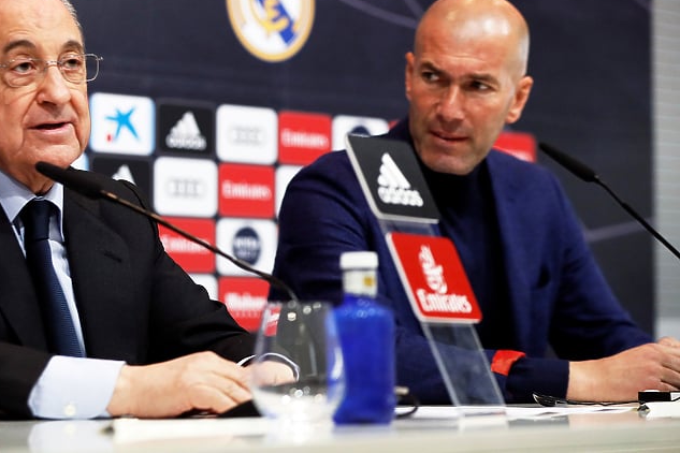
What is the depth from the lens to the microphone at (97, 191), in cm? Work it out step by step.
Edges: (36, 162), (293, 292)
Real size across the line of sight ≈ 40.9 cm
Size in pixels = √((293 − 36)² + (292 − 162)²) = 288 px
Focal length ≈ 3430 px
Distance = focal length × real size ÷ size in pixels = 3430 × 40.9 ÷ 288 = 487.1 cm
